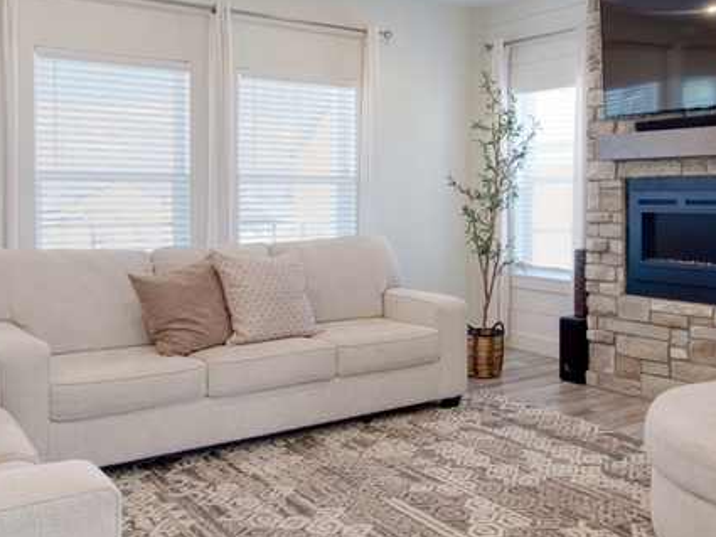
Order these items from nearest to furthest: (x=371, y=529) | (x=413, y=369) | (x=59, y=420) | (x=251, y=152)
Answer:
(x=371, y=529) < (x=59, y=420) < (x=413, y=369) < (x=251, y=152)

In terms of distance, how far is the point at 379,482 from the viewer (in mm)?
3320

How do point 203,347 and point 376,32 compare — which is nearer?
point 203,347

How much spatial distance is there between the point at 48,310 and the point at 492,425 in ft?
7.02

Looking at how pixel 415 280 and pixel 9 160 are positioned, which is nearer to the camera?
pixel 9 160

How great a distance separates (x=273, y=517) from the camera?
302 centimetres

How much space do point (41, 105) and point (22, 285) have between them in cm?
140

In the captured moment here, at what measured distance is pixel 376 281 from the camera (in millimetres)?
4718

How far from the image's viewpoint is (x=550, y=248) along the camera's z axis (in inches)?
228

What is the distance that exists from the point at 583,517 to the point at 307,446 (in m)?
1.41

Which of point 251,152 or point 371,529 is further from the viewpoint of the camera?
point 251,152

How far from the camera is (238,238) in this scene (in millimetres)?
5424

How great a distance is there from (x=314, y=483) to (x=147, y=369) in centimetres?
86

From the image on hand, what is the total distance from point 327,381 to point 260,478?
2.33ft

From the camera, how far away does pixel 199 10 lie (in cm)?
519

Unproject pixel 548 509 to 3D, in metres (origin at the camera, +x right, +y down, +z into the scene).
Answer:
(0.70, 0.87, 2.95)

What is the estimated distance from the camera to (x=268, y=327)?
13.2 ft

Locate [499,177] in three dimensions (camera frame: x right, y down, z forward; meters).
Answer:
(1.04, -0.66, 5.77)

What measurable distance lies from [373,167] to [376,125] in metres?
0.31

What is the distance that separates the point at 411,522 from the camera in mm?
2909

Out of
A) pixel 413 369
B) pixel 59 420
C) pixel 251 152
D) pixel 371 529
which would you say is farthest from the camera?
pixel 251 152

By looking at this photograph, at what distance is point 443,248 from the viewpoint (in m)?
6.30

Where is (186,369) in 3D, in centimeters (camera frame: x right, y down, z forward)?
(-71, 42, 366)
